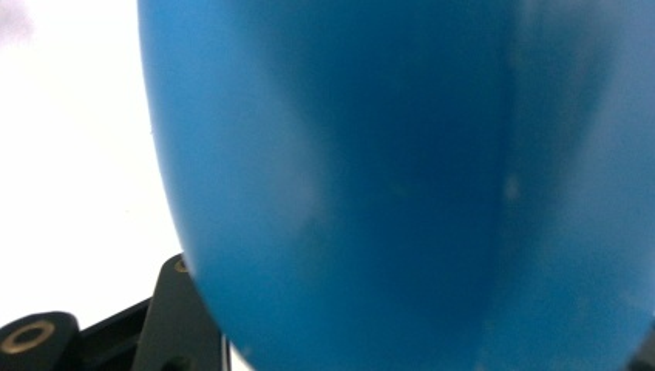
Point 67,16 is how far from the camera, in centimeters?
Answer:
25.6 centimeters.
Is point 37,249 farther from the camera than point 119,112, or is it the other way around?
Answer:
Point 119,112.
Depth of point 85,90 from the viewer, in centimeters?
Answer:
22.8 centimeters.
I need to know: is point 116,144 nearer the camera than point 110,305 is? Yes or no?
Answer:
No.
